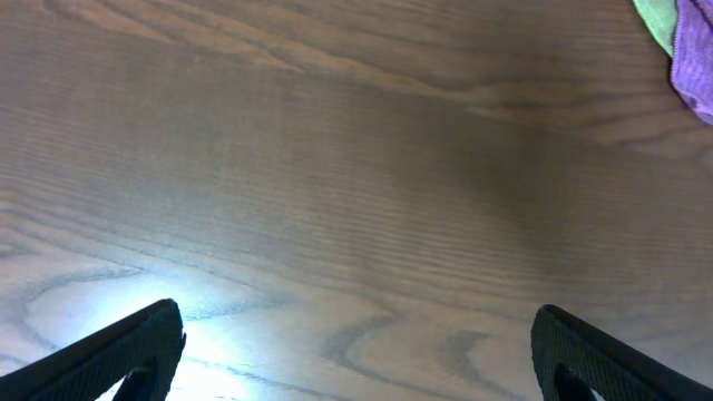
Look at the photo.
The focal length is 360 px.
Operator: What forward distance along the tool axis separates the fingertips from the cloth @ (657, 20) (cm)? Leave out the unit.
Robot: 29.4
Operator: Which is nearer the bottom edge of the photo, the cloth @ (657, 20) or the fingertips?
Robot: the fingertips
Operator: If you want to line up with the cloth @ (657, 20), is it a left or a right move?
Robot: right
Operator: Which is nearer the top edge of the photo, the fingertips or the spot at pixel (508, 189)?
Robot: the spot at pixel (508, 189)
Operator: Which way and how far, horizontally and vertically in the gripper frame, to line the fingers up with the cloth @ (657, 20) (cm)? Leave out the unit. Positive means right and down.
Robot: [27.5, -8.3]
